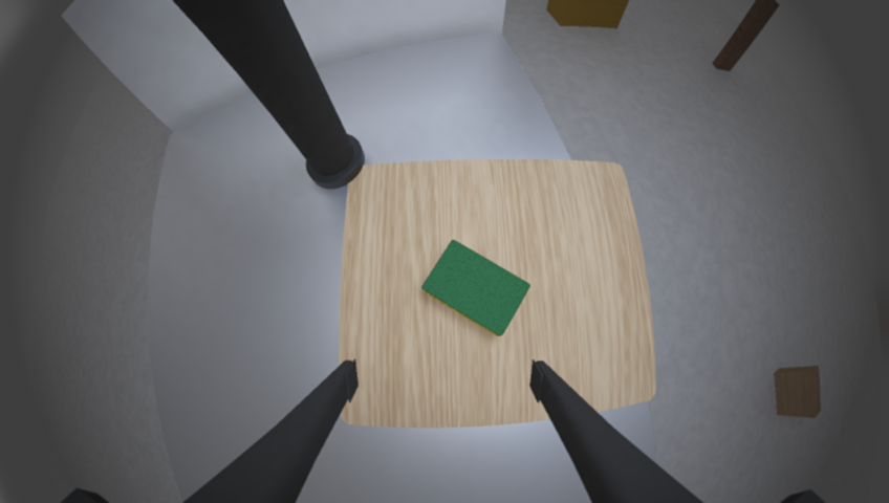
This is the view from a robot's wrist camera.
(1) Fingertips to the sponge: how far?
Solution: 24.0 cm
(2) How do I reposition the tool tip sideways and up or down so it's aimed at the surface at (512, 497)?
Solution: right 8.6 cm, down 28.0 cm
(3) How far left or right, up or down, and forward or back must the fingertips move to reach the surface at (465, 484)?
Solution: right 2.7 cm, down 25.9 cm, forward 16.3 cm
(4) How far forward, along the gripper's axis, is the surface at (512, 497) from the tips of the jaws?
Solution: 15.2 cm
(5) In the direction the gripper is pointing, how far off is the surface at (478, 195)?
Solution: 31.4 cm
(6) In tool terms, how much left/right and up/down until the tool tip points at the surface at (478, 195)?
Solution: right 4.7 cm, up 9.2 cm
